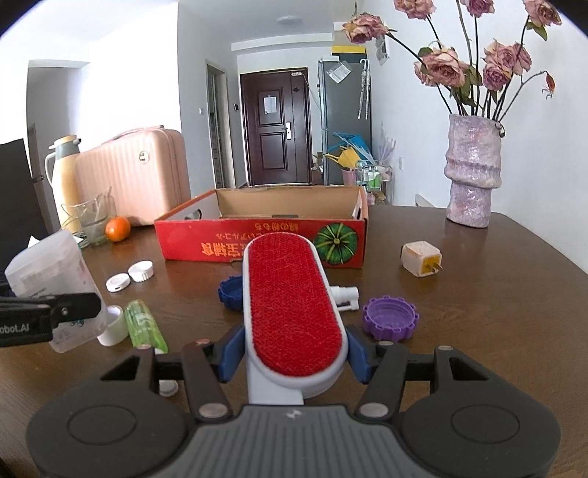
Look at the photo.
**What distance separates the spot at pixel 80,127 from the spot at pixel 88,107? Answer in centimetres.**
27.7 cm.

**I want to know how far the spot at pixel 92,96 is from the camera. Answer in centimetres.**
215.2 cm.

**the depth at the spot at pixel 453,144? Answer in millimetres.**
464 mm.

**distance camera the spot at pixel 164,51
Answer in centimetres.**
195.4 cm.

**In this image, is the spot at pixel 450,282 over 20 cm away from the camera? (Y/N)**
Y.

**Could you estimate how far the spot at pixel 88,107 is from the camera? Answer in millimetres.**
2218 mm.

